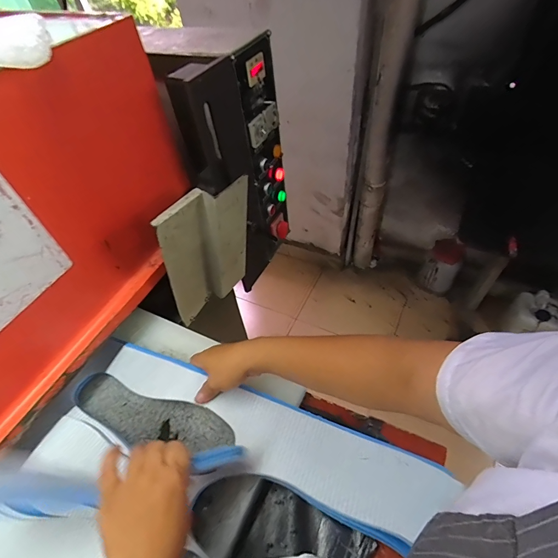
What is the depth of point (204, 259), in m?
0.609
